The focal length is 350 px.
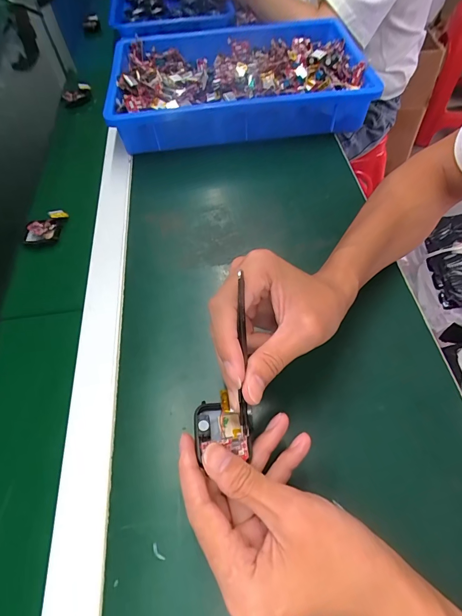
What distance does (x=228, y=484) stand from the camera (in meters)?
0.208

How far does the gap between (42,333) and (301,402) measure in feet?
0.922

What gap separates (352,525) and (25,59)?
1736 millimetres

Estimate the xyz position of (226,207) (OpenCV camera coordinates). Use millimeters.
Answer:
(-5, -126, 441)

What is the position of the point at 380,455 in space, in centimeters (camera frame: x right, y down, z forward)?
(11.8, 11.6, 27.7)

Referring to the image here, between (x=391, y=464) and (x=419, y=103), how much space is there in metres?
1.384

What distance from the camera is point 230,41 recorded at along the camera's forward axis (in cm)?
58.9

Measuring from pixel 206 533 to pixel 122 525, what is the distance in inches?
4.09

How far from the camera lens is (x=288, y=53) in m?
0.543

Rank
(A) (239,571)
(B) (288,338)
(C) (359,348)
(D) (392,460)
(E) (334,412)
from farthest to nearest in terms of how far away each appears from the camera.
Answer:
(C) (359,348) > (E) (334,412) > (D) (392,460) > (B) (288,338) > (A) (239,571)

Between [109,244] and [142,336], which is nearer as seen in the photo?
[142,336]

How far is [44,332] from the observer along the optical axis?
38.0 centimetres

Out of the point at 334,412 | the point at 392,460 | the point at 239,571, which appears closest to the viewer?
the point at 239,571

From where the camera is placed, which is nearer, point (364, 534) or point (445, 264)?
point (364, 534)

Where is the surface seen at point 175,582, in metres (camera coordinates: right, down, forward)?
(-0.038, 0.189, 0.241)

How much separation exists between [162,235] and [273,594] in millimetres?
357

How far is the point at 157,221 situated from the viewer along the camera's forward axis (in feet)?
1.424

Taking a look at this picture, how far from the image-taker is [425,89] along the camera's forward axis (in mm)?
1203

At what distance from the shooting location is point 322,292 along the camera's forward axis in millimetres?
258

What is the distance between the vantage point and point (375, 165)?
1029 millimetres

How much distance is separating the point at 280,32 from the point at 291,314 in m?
0.560

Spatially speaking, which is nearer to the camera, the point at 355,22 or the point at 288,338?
the point at 288,338

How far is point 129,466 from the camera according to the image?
0.930 ft
